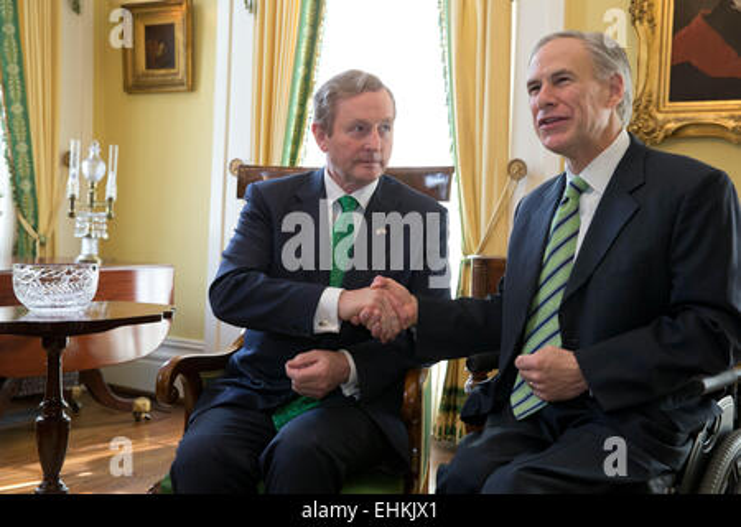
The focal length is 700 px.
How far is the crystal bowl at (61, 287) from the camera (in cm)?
248.8
